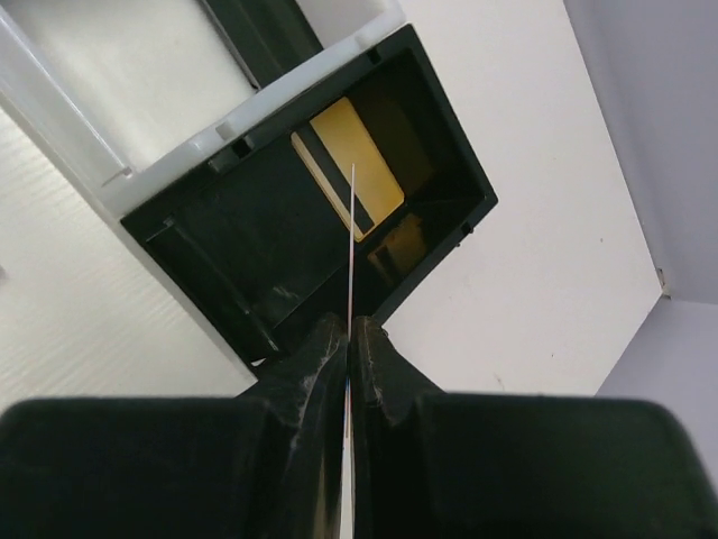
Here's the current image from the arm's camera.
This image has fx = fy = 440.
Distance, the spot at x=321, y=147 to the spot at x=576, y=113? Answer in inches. Around 11.9 in, point to point.
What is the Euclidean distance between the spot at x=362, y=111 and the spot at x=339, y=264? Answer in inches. It's about 4.2 in.
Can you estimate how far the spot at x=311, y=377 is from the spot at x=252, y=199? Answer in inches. Just about 8.1 in.
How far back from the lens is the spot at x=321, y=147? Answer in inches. Close to 11.7 in.
